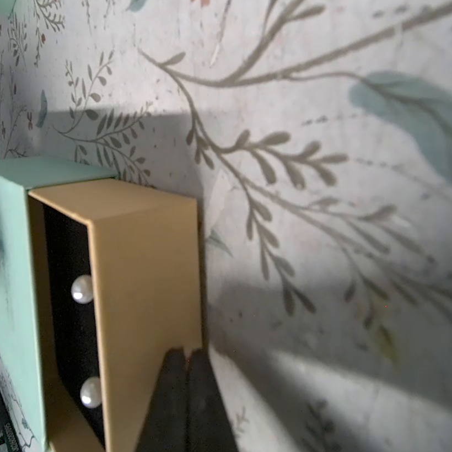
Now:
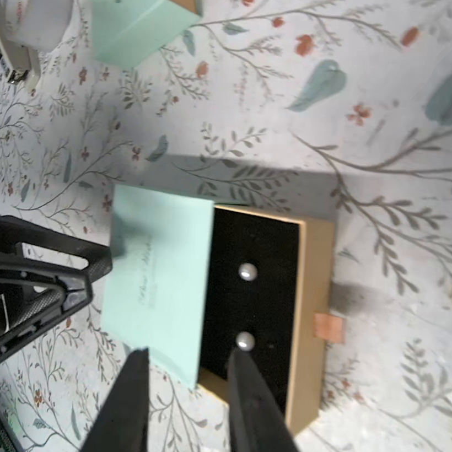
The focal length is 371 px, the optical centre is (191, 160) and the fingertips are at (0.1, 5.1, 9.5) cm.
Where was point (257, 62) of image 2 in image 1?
out of view
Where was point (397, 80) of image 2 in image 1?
out of view
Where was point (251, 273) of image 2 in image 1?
[84, 293]
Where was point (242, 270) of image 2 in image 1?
[75, 288]
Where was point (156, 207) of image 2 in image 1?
out of view
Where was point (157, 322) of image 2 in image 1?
[16, 352]
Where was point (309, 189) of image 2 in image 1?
[163, 136]
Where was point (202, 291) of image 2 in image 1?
[34, 318]
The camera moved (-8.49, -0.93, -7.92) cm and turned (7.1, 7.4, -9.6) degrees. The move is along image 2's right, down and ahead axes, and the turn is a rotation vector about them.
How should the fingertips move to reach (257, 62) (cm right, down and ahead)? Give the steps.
Same point in image 1: out of view, so can't triangulate
Depth ≈ 22.6 cm
Right of the camera ≈ 4.0 cm
Down from the camera ≈ -5.6 cm
Offset = (right, down, depth) - fingertips = (4.0, -5.6, 22.6) - (0.1, 5.1, 9.5) = (3.9, -10.7, 13.1) cm
Would closing now pinch that exact spot? no
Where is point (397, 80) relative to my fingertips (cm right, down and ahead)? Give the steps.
Same point in image 1: out of view, so can't triangulate
Depth ≈ 16.9 cm
Right of the camera ≈ 9.4 cm
Down from the camera ≈ -3.4 cm
Offset = (right, down, depth) - fingertips = (9.4, -3.4, 16.9) - (0.1, 5.1, 9.5) = (9.3, -8.5, 7.4) cm
Would closing now pinch that exact spot? no
